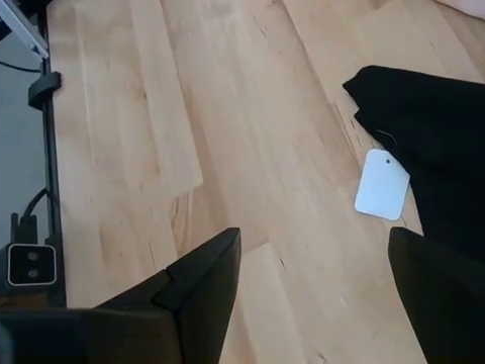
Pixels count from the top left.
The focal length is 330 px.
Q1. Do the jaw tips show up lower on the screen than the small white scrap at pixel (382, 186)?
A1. yes

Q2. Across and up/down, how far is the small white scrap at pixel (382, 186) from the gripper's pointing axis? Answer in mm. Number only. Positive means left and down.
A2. [-61, 35]

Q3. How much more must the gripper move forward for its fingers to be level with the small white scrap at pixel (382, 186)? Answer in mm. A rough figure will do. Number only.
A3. 143

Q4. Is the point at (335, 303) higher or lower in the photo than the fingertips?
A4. lower

